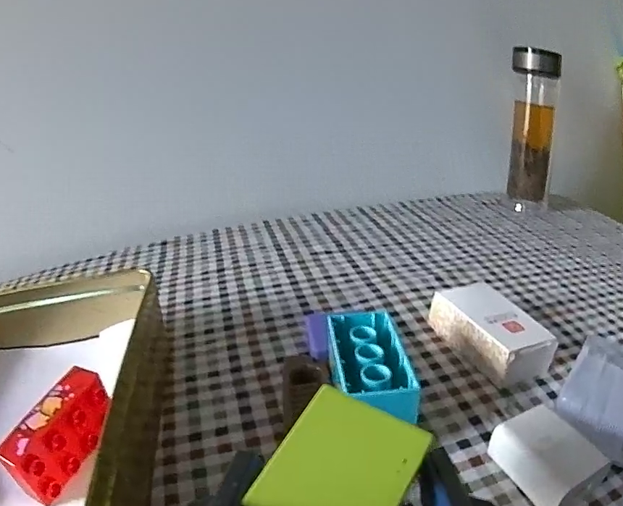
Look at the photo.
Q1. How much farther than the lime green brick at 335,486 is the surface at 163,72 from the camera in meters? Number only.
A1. 0.30

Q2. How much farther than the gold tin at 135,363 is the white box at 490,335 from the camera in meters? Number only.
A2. 0.04

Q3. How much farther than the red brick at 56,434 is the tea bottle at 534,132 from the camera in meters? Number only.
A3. 0.32

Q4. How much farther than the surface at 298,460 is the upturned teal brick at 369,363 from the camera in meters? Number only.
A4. 0.09

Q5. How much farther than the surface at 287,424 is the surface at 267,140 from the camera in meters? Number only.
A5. 0.27

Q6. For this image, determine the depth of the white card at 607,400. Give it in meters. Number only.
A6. 0.17

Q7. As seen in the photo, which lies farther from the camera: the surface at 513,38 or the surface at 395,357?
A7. surface at 513,38

